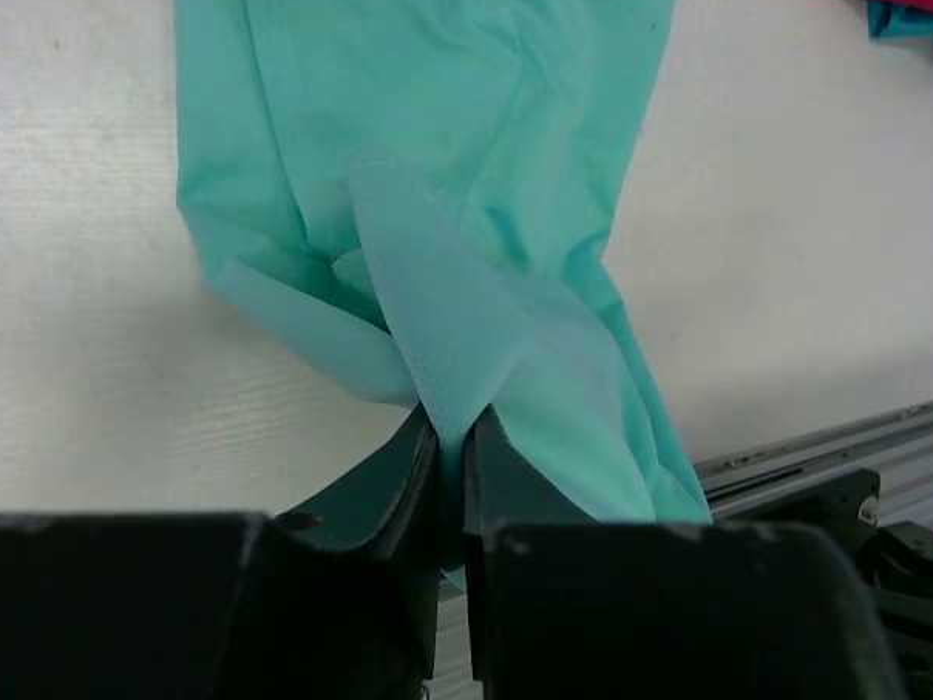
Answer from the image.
side offset from the gripper to the teal cloth @ <408, 132> - Left by 1.3 inches
TCP approach distance the teal cloth @ <408, 132> - 7.1 inches
